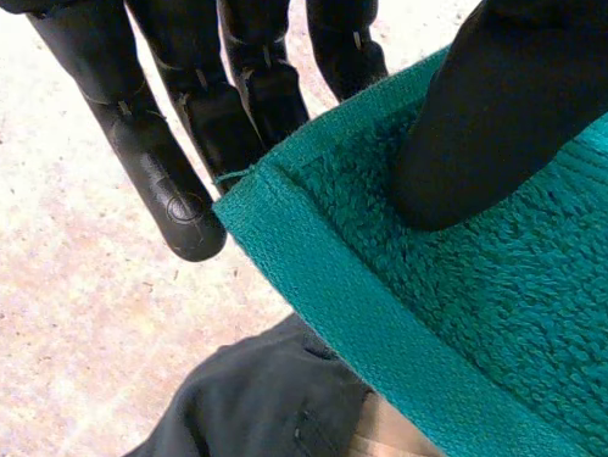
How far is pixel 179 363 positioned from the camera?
0.54m

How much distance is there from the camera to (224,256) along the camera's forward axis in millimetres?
549

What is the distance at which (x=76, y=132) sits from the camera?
0.52 meters

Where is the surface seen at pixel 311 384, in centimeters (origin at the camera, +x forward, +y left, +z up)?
(20.0, -0.3, -6.6)

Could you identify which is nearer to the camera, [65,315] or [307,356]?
[307,356]

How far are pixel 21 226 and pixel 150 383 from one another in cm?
21.6

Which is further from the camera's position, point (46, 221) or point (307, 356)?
point (46, 221)

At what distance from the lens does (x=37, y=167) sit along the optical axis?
510 mm

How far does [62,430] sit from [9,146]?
30.7 centimetres

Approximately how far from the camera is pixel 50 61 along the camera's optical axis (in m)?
0.51

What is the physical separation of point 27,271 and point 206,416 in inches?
16.66

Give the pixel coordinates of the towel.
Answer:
[541,321]

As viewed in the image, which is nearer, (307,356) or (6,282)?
(307,356)

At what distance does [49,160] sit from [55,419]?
0.28 m

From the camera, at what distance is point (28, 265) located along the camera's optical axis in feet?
1.67

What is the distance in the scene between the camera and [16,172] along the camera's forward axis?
0.51m

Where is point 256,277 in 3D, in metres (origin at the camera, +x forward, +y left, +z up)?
(0.556, 0.055, -0.057)

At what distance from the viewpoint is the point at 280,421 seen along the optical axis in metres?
0.18
